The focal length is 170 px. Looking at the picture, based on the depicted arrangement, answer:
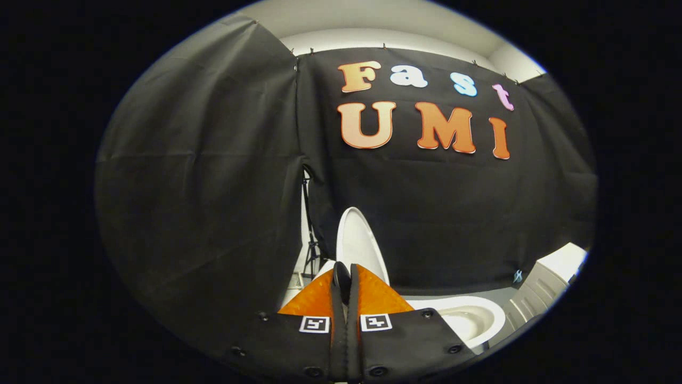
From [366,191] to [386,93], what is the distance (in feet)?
2.490

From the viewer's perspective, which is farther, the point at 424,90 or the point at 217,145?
the point at 424,90

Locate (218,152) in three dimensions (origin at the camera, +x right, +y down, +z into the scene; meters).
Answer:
(-0.510, -0.194, 0.525)

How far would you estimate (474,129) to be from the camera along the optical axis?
31.04 inches

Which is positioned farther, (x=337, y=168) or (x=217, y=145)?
(x=337, y=168)

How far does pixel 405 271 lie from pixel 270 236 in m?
1.020

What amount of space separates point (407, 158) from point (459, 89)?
0.728m

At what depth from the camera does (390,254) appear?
45.40 inches

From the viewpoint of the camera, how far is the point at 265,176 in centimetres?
81.0

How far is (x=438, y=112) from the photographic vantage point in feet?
2.744

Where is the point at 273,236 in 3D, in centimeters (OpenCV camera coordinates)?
(-39.6, 26.0, 85.6)

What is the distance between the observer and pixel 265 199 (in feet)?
2.662

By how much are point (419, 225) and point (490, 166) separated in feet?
2.300

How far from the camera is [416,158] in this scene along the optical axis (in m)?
0.957

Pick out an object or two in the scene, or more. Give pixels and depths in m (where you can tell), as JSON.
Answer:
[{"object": "open white toilet bowl", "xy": [471, 319]}, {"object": "white toilet lid", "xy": [358, 242]}, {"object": "dark stand", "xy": [309, 234], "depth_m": 1.248}]

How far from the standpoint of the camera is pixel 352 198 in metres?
1.142

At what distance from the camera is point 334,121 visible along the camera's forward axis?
1046 mm
